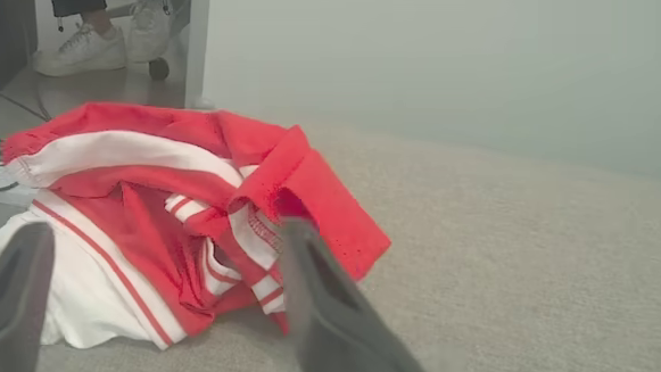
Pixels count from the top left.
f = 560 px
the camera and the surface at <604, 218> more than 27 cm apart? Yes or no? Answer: yes
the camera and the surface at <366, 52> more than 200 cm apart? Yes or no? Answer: no
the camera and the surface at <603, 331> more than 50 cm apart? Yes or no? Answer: no
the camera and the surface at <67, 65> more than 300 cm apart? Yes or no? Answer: no
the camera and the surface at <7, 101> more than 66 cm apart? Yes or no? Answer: yes
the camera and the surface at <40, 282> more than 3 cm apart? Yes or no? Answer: yes
